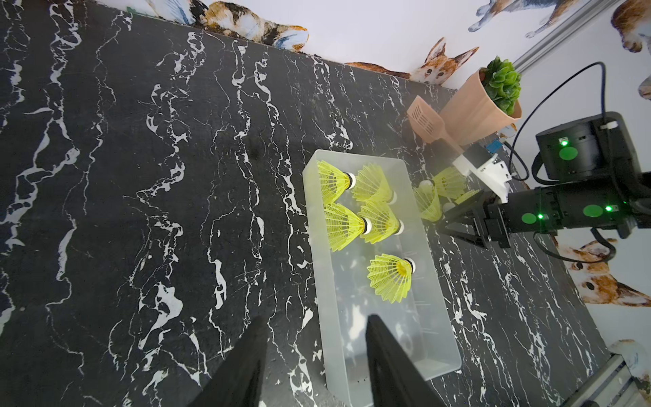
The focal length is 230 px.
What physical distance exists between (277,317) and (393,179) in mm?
280

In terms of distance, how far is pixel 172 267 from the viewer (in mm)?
257

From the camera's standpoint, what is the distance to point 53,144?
0.255 m

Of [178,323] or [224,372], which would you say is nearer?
[224,372]

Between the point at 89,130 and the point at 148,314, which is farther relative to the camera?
the point at 89,130

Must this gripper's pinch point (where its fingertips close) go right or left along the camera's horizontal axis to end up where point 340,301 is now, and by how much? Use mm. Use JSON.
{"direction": "right", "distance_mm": 30}

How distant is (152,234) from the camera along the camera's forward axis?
26.1 cm

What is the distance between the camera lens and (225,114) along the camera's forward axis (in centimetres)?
35.4

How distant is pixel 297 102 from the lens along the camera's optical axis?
0.423 meters

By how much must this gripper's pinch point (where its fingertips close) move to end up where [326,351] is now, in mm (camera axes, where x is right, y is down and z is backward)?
(9, 124, -183)

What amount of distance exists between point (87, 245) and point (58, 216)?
0.134ft

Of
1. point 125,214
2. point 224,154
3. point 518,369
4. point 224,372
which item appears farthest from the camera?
point 518,369

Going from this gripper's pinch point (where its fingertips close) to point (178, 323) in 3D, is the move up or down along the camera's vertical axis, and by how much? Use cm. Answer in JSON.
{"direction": "down", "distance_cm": 7.3}

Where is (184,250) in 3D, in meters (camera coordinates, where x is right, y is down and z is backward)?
(-0.158, 0.057, -0.268)

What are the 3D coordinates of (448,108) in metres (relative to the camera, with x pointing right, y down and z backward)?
(0.318, -0.206, -0.556)

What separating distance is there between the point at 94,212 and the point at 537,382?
718mm

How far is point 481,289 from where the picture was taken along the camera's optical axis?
435 millimetres

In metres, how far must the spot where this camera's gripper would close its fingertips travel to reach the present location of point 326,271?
0.198

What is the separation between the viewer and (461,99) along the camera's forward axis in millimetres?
519

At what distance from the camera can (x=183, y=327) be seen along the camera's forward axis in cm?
24.3

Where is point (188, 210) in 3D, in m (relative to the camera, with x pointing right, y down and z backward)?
(-0.163, 0.013, -0.285)

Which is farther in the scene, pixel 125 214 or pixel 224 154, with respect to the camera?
pixel 224 154

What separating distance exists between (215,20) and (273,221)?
368 mm

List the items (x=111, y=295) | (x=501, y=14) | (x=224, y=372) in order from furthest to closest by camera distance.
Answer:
(x=501, y=14) → (x=111, y=295) → (x=224, y=372)

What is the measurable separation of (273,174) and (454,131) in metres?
0.457

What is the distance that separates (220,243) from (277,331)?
0.122m

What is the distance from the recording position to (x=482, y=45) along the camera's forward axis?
610 millimetres
